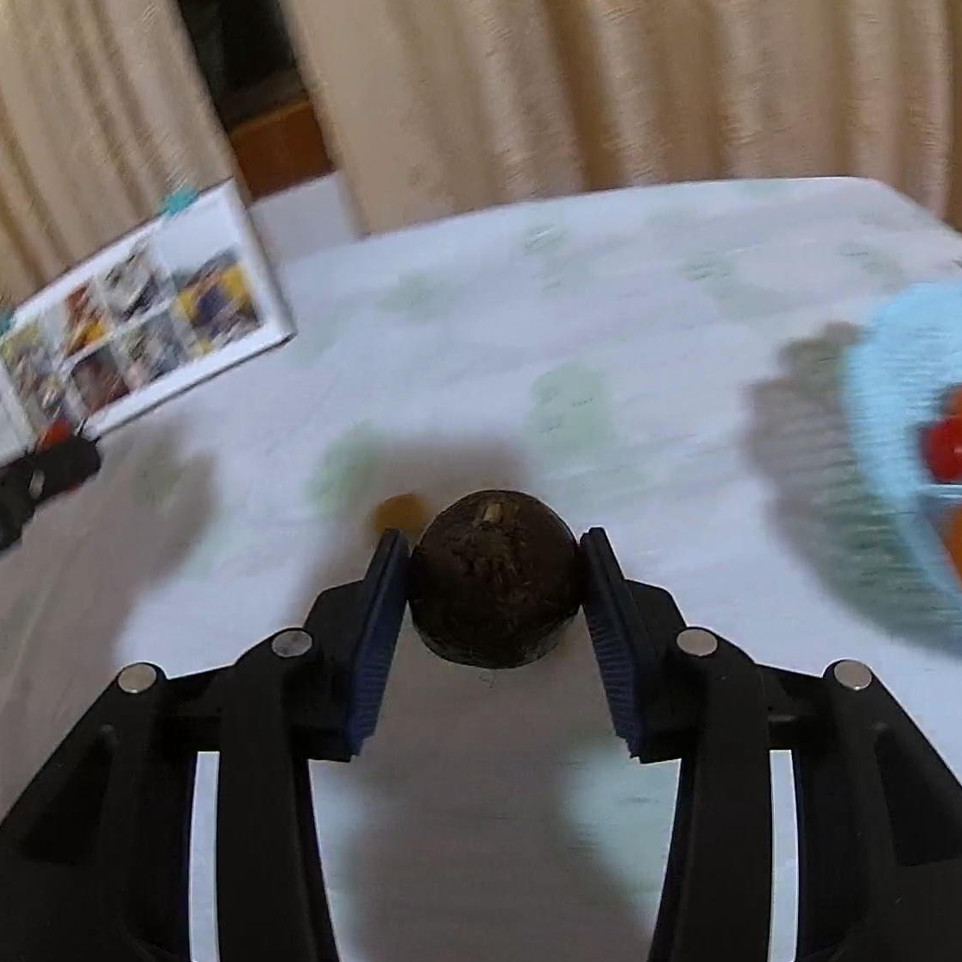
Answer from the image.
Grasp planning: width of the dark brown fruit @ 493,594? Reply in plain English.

Roughly 35 mm.

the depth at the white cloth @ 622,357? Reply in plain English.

293 mm or so.

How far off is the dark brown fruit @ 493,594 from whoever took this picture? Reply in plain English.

103 mm.

